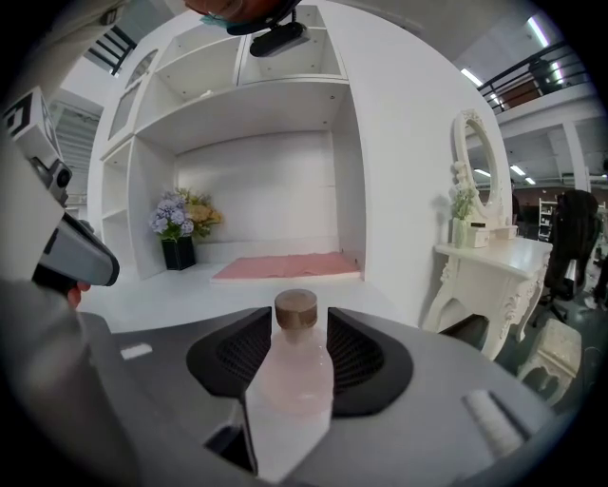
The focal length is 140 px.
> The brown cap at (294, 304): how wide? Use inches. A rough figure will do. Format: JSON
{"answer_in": 1}
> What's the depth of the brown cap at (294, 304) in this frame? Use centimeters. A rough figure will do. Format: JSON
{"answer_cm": 10}
